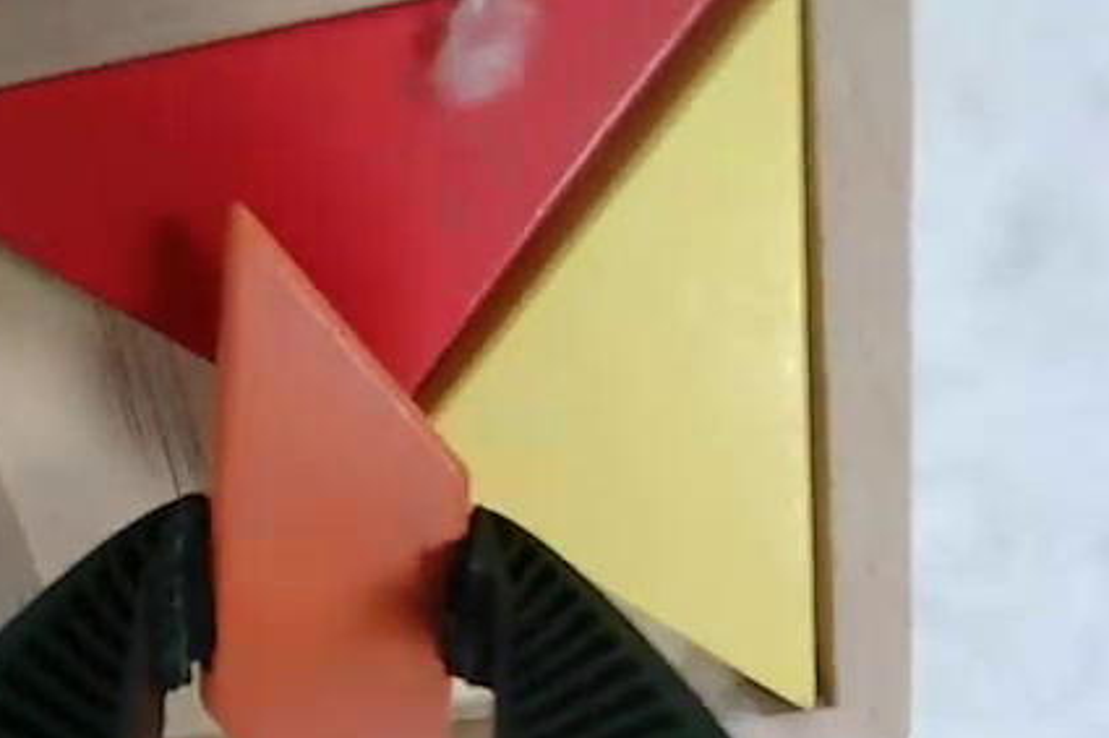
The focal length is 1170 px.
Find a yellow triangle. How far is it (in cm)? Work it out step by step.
Location: (627, 415)
Edges: (490, 339), (808, 332)
Size in the image = √((808 − 490)² + (339 − 332)²) = 318 px
True size ≈ 3.5 cm
Distance from the camera = focal length × true size ÷ size in the image = 1170 × 3.5 ÷ 318 = 12.9 cm
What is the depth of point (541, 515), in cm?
14.1
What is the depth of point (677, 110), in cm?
11.9
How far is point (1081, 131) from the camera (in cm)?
12.7
